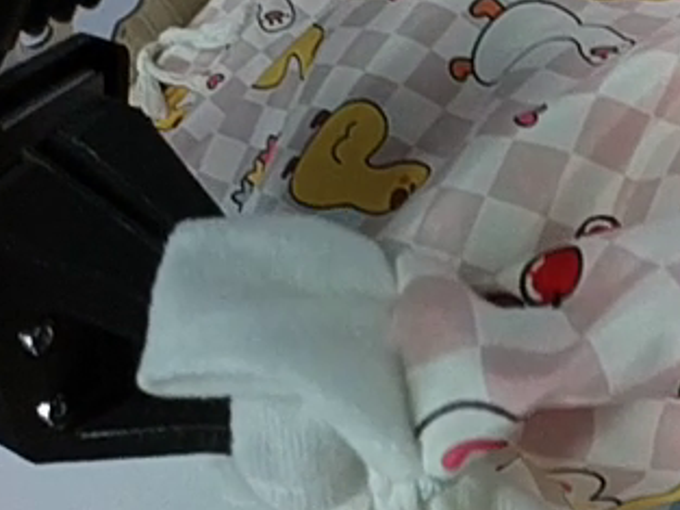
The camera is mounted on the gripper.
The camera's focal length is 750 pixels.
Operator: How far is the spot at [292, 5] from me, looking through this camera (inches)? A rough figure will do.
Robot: The camera sees the spot at [292, 5] at a depth of 14 inches.
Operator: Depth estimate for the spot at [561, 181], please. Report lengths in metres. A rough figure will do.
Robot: The spot at [561, 181] sits 0.18 metres from the camera.
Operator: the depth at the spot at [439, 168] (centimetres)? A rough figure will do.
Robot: The depth of the spot at [439, 168] is 20 centimetres.
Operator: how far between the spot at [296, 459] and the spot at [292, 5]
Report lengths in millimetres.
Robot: The spot at [296, 459] and the spot at [292, 5] are 287 millimetres apart.
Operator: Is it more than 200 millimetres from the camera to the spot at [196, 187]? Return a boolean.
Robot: false
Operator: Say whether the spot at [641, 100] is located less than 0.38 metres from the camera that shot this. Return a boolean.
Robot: true
